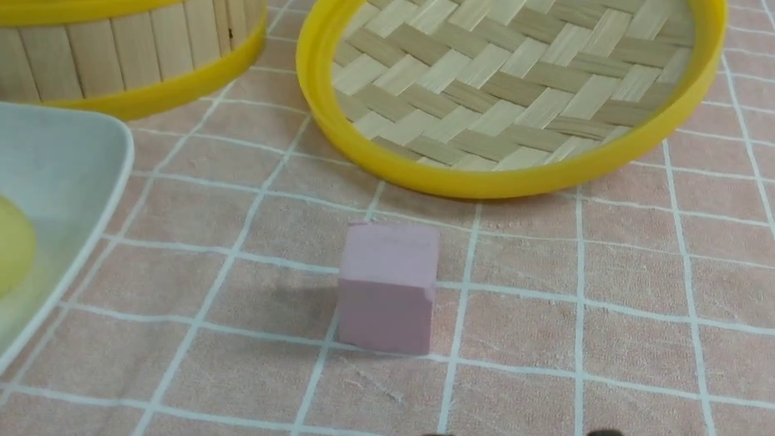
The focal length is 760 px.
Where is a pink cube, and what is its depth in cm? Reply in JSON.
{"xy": [387, 283], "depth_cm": 26.4}
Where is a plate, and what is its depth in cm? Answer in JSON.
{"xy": [23, 147], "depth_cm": 33.5}
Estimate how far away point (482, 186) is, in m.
0.350
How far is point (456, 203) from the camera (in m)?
0.361
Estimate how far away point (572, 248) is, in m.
0.344
